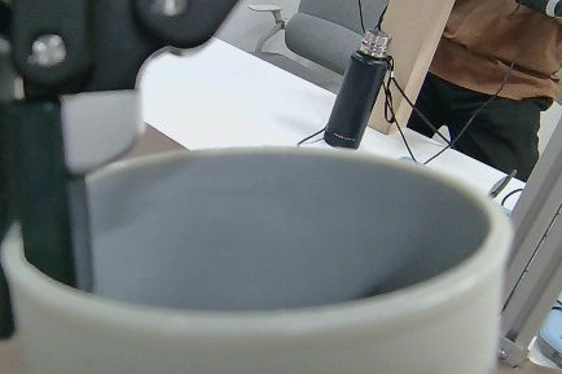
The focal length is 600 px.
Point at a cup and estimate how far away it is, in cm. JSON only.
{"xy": [288, 364], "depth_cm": 8.2}
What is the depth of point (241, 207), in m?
0.169
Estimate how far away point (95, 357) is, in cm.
9.1
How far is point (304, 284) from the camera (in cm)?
16.6
